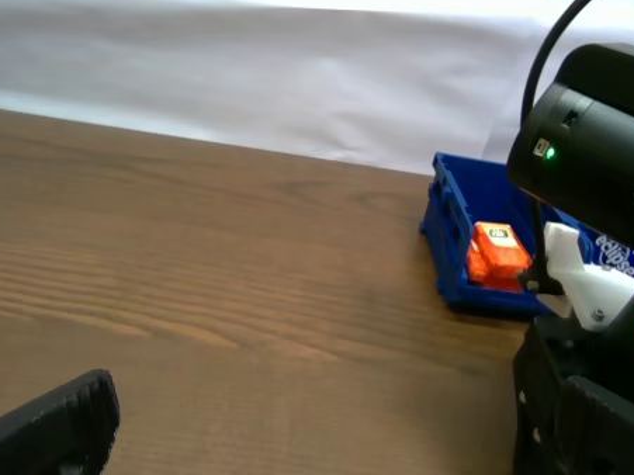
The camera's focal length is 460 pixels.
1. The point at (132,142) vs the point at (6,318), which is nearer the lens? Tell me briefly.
The point at (6,318) is closest.
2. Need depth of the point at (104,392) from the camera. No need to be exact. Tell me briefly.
That's 4 inches.
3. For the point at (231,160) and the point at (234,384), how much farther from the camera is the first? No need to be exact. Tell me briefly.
Around 11 inches, I think.
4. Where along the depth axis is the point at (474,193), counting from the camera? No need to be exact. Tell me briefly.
It's about 19 inches away.
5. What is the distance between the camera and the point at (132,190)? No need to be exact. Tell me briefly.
Maybe 19 inches.
